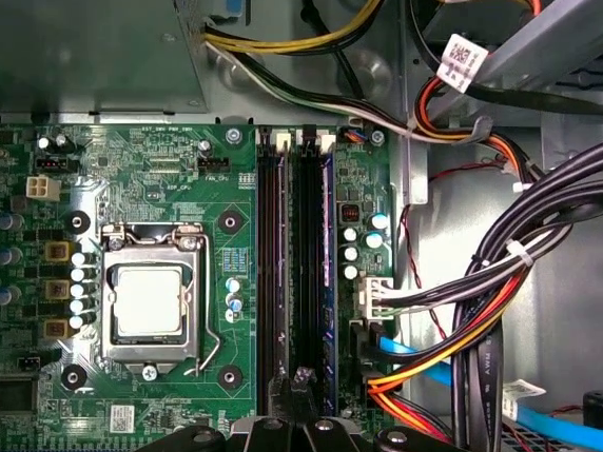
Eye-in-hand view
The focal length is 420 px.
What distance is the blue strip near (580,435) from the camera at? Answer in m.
0.164
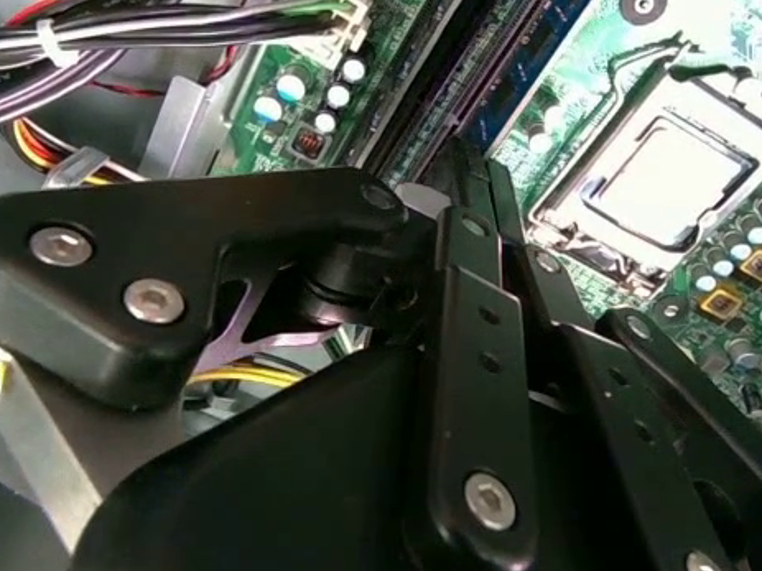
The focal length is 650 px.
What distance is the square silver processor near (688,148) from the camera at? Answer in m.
0.184
